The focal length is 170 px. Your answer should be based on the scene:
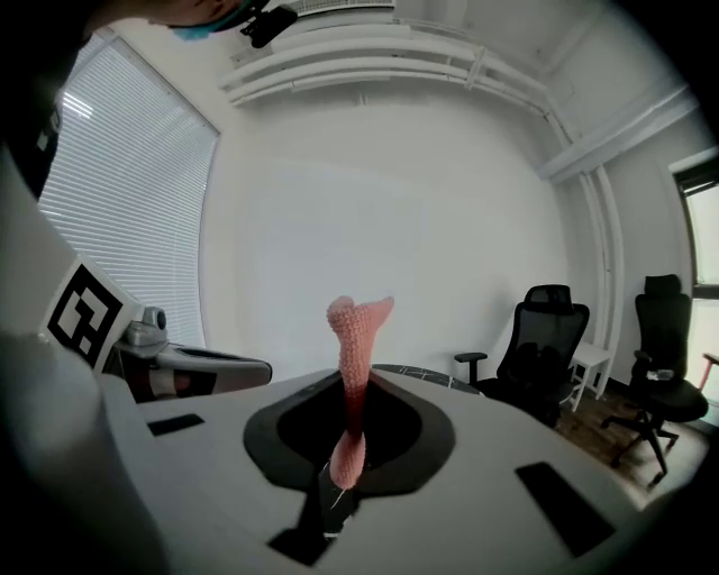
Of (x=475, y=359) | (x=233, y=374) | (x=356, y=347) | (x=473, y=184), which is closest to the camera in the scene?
(x=356, y=347)

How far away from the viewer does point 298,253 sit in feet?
3.522

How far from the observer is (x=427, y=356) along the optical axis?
1.020m

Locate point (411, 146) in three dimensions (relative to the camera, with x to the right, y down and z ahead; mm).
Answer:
(376, -1040, 1026)

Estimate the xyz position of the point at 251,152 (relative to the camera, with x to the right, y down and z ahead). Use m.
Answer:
(-0.963, -1.172, 1.097)

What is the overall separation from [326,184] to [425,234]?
2.466 feet

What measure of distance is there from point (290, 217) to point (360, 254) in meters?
0.556

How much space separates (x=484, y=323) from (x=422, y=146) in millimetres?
1369

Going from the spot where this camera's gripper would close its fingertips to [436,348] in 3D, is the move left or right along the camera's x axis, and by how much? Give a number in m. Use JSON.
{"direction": "right", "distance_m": 0.499}

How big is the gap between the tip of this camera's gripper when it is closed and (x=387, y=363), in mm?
1042

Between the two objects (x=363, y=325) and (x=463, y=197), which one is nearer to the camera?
(x=363, y=325)

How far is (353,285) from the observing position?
1.054 meters

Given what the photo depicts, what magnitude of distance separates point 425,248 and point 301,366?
3.726 feet

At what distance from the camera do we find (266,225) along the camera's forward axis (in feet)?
3.563

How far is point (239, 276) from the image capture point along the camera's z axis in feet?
3.594

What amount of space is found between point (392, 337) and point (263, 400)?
3.437 feet

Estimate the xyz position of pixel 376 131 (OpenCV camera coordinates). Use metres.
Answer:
(0.121, -1.188, 1.038)

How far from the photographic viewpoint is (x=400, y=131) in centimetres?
102.8

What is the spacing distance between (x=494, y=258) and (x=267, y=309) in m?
1.623

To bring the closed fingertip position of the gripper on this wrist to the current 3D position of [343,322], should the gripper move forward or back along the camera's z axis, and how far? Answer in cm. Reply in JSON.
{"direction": "back", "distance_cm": 2.6}

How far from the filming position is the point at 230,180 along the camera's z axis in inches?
40.45

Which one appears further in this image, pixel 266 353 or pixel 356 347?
pixel 266 353

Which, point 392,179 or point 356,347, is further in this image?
point 392,179

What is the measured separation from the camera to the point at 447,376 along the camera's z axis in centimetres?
59.8

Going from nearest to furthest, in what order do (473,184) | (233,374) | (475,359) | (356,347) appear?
(356,347) → (233,374) → (475,359) → (473,184)

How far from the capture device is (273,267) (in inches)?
42.59

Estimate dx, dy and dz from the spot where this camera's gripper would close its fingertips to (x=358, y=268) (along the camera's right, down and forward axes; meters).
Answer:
(-0.007, -0.159, 0.947)
